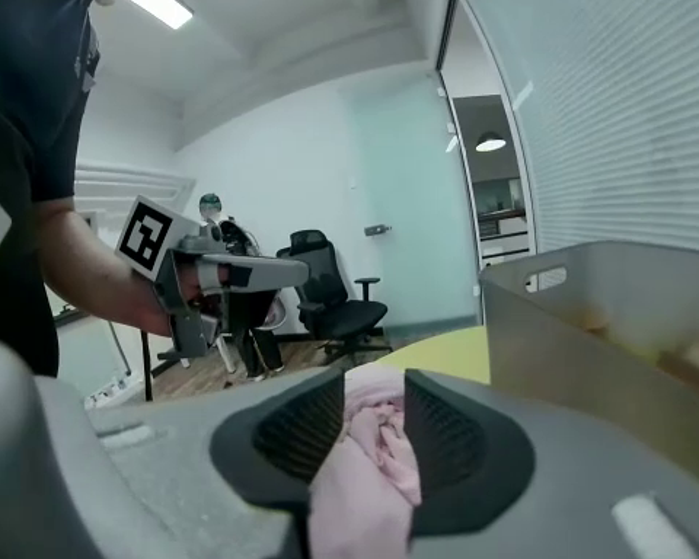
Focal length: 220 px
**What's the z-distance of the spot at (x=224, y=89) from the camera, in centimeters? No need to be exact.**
201 cm

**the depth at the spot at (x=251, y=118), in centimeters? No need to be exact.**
199 cm

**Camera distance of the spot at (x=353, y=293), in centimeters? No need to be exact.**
216 cm

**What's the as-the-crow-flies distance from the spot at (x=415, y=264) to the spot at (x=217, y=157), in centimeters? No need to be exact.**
255 cm

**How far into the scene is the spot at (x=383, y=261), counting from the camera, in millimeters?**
1997 mm

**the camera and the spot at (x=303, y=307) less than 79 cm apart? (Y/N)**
N

